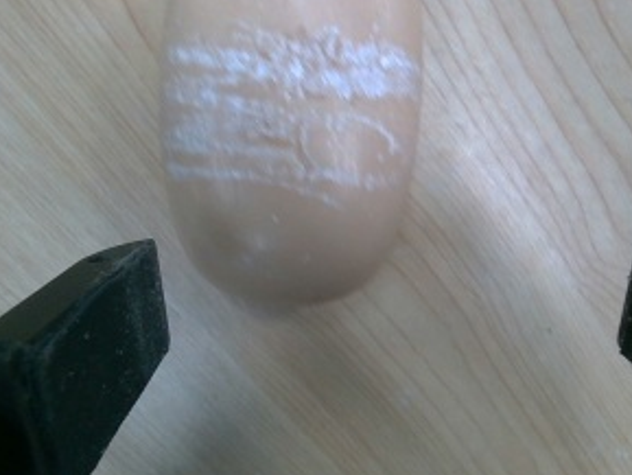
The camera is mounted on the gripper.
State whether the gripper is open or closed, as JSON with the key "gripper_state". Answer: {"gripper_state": "open"}
Depth to point column 326, row 145, please. Tell me briefly. Answer: Around 3.9 in.
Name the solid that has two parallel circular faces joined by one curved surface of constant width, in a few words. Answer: A cylinder
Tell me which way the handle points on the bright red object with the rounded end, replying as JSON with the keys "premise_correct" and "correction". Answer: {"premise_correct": false, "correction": "The object with the rounded end is tan or beige, not bright red, and no handle is visible on it."}
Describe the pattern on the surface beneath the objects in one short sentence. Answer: The surface has a light wood grain with fine lines running diagonally.
